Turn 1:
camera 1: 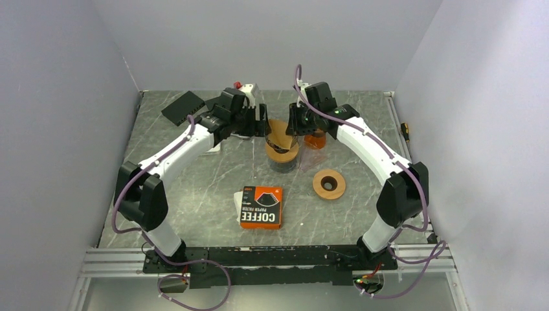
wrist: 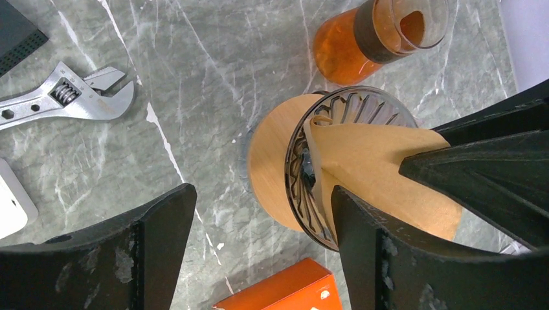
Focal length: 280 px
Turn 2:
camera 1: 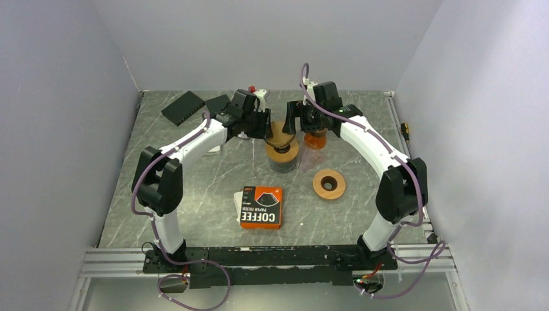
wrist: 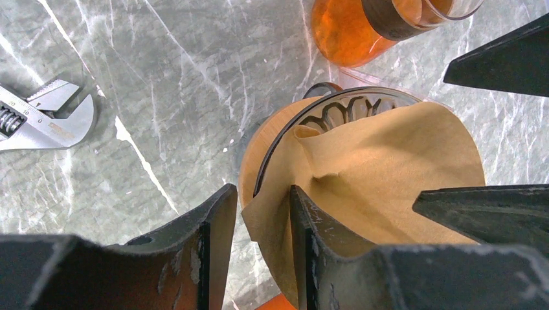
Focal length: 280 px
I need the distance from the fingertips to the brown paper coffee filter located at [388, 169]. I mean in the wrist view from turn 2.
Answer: Roughly 6.7 centimetres.
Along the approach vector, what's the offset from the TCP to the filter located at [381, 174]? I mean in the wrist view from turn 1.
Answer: 1.1 centimetres forward.
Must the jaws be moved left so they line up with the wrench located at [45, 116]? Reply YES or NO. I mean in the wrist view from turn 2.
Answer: YES
